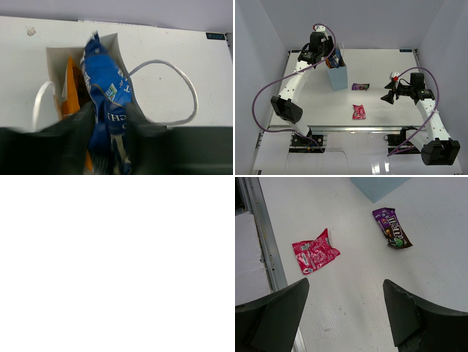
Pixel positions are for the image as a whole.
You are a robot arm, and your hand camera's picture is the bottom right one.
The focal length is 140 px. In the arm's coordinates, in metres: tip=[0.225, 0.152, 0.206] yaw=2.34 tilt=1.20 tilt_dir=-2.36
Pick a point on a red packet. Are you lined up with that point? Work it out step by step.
Red packet: pixel (315, 255)
Spot straight below the gripper: (350, 299)
Offset right in the picture ≈ -0.087 m
Offset up in the picture ≈ 0.104 m
Picture right, in the arm's axes = (cos(yaw), sin(yaw)) = (cos(2.34), sin(2.34)) = (-0.696, 0.718)
Picture up, in the arm's axes = (-sin(yaw), cos(yaw)) = (-0.718, -0.696)
Move = offset right × picture right + offset up × picture up = -0.087 × (-0.696, 0.718) + 0.104 × (-0.718, -0.696) = (-0.014, -0.135) m
New position = tip + move = (0.225, 0.152) + (-0.014, -0.135) = (0.211, 0.017) m
Length of the move = √((-0.014)² + (-0.135)²) = 0.136 m
Lined up (within 0.02 m)? 0.136 ≥ 0.02, so no
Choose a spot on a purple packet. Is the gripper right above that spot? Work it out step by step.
Purple packet: pixel (392, 228)
Spot straight below the gripper: (350, 299)
Offset right in the picture ≈ 0.101 m
Offset up in the picture ≈ 0.168 m
Picture right, in the arm's axes = (cos(yaw), sin(yaw)) = (cos(2.34), sin(2.34)) = (-0.696, 0.718)
Picture up, in the arm's axes = (-sin(yaw), cos(yaw)) = (-0.718, -0.696)
Move = offset right × picture right + offset up × picture up = 0.101 × (-0.696, 0.718) + 0.168 × (-0.718, -0.696) = (-0.191, -0.044) m
New position = tip + move = (0.225, 0.152) + (-0.191, -0.044) = (0.034, 0.108) m
Length of the move = √((-0.191)² + (-0.044)²) = 0.196 m
Lined up (within 0.02 m)? 0.196 ≥ 0.02, so no
